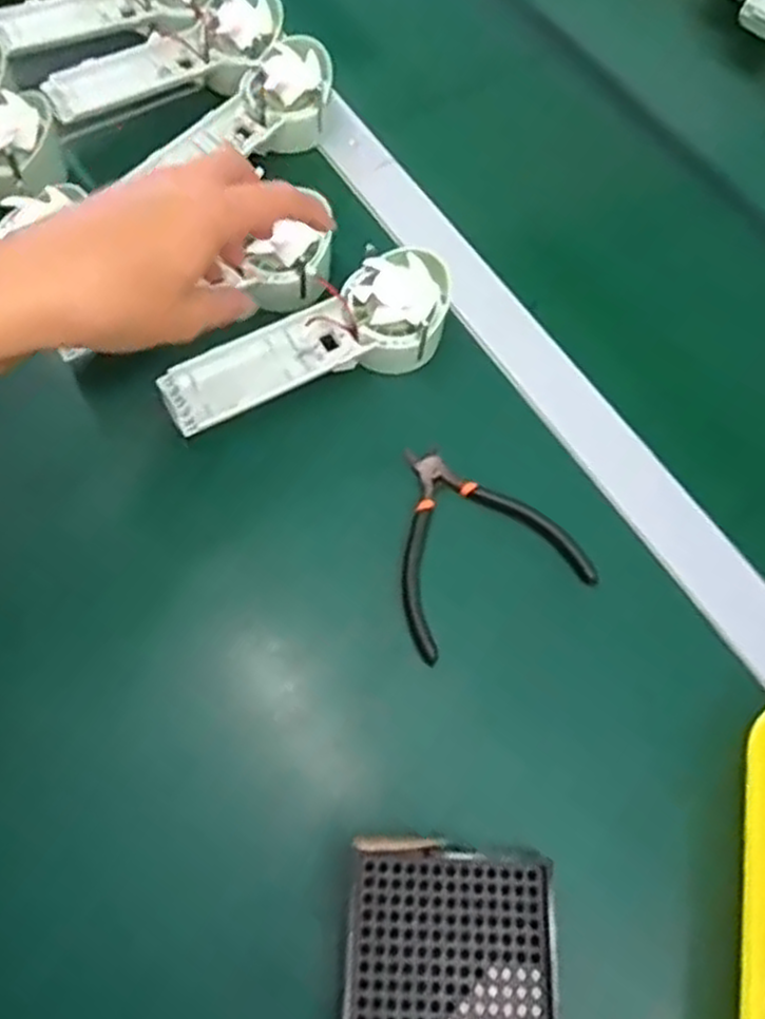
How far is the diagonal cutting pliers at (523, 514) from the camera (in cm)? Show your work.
Edges: (433, 453), (433, 666)
Actual span parallel to the image plane ≈ 11.8 cm
Span in the image = 666 - 453 = 213 px
Focal length ≈ 780 px
Depth = focal length × actual span / span in the image = 780 × 11.8 / 213 = 43.2 cm
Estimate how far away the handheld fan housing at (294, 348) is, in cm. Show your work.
Edges: (157, 387), (449, 296)
Actual span parallel to the image plane ≈ 18.1 cm
Span in the image = √((449 - 157)² + (387 - 296)²) = 306 px
Depth = focal length × actual span / span in the image = 780 × 18.1 / 306 = 46.1 cm
